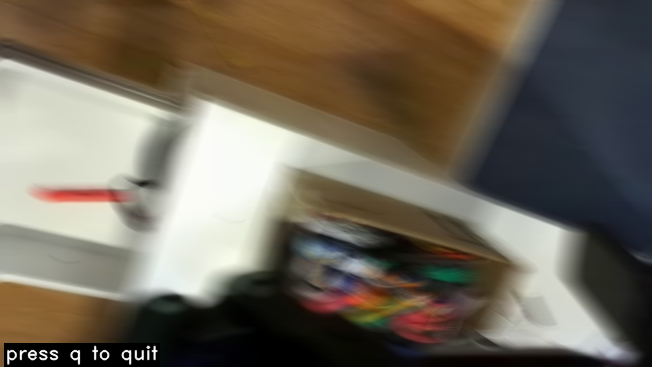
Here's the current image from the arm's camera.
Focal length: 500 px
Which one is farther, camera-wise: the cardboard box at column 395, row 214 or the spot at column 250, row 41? spot at column 250, row 41
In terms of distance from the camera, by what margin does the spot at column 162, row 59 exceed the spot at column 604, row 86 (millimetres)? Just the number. 149
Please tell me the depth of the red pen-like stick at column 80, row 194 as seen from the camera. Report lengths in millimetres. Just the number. 842
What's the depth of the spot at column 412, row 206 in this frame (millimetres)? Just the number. 526
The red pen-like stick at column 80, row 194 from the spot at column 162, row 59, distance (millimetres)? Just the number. 409
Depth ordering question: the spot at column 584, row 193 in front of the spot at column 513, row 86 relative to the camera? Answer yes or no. yes
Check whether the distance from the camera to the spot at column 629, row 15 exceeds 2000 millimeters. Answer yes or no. no
